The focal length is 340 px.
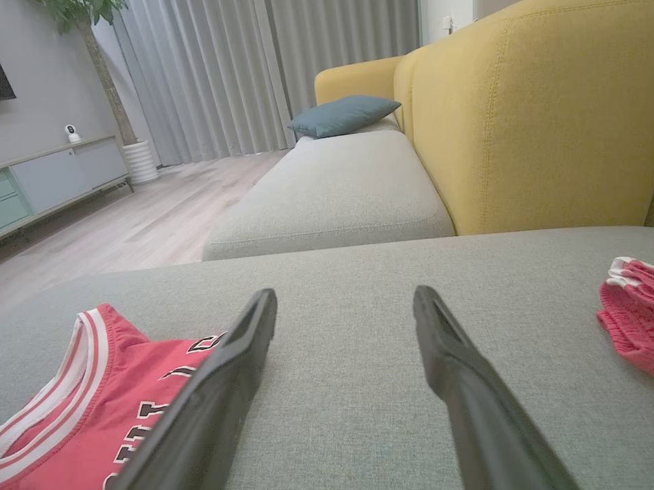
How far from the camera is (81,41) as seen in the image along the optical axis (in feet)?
10.198

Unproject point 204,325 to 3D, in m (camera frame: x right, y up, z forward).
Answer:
(-0.139, -0.091, 0.385)

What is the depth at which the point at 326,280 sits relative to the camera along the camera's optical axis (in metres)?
0.430

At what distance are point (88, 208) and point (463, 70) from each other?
3.134 metres

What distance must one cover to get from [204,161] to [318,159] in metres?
3.262

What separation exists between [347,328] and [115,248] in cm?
192.1

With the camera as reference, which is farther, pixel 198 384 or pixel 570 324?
pixel 570 324

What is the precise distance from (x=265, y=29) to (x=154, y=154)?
1.885 meters

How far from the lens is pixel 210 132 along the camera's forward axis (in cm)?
394.1

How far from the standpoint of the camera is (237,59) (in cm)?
359.2

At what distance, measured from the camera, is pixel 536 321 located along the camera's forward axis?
30.1 cm

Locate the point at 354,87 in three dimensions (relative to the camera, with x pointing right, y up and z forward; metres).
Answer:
(0.221, 1.236, 2.764)

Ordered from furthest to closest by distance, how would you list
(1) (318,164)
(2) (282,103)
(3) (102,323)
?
(2) (282,103), (1) (318,164), (3) (102,323)

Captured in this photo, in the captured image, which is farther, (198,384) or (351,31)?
(351,31)

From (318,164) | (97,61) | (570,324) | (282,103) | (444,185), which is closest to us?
(570,324)

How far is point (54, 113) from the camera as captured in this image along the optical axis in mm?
2797

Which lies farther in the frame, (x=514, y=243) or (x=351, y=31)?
(x=351, y=31)

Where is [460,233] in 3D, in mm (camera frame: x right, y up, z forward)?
(278, 24, 702)

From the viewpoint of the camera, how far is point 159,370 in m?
0.294

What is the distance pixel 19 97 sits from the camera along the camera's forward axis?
252.9 cm

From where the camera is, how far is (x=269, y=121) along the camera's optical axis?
3817 mm

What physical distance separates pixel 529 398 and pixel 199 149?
4304 mm

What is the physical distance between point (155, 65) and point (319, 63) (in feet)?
5.645
